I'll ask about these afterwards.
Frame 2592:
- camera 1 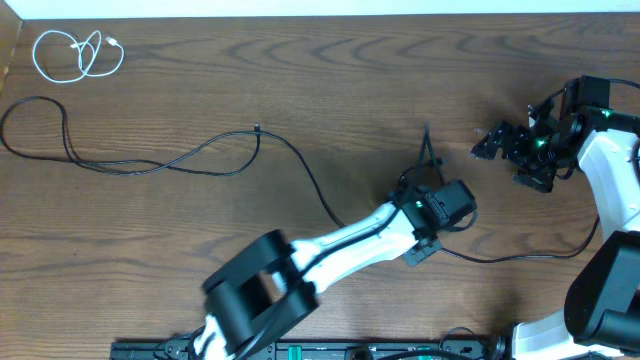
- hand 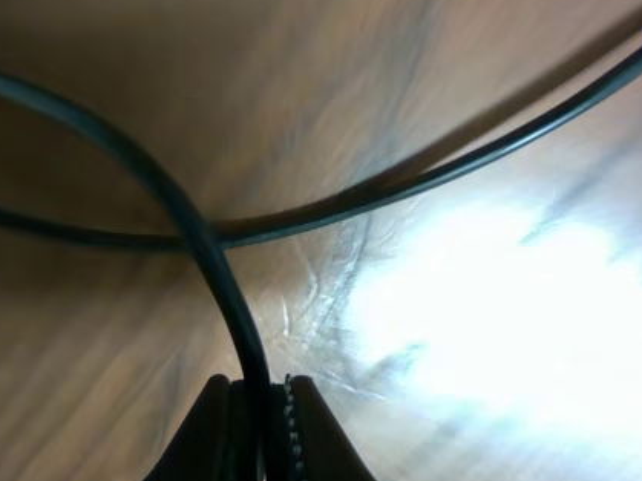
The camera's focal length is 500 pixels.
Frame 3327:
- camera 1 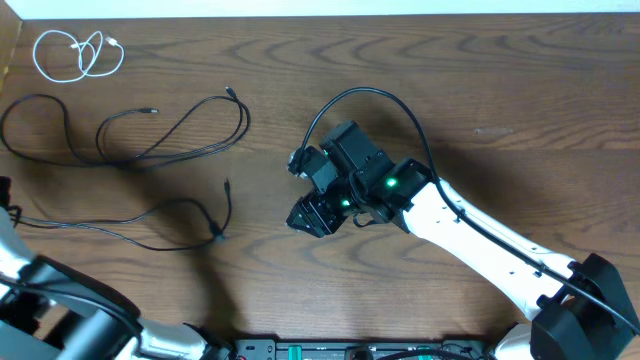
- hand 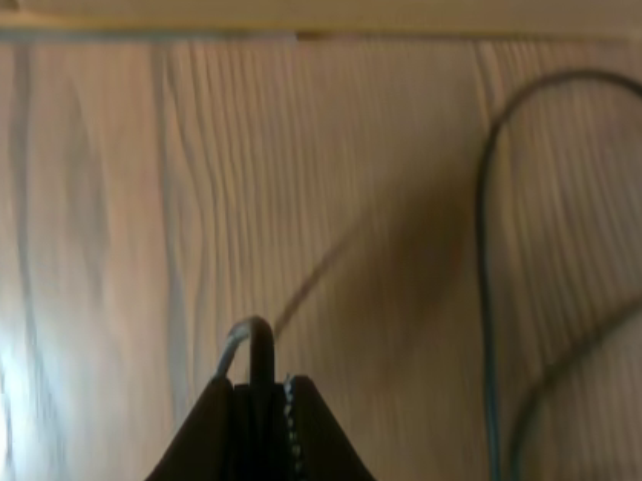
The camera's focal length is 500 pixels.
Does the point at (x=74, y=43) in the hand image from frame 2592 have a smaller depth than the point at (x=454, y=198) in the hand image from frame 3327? yes
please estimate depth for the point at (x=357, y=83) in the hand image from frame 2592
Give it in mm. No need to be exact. roughly 116 millimeters
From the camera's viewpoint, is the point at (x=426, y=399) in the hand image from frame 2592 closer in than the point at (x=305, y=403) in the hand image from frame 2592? no
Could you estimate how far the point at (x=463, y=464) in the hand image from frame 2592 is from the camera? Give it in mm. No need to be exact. roughly 147 millimeters
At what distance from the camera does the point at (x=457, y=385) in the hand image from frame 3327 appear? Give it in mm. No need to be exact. roughly 279 millimeters
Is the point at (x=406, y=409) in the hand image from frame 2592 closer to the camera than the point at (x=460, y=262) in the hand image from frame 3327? yes
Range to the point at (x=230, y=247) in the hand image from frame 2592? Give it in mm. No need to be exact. roughly 125 millimeters
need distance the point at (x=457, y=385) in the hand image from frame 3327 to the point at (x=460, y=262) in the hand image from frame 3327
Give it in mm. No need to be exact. roughly 67 millimeters
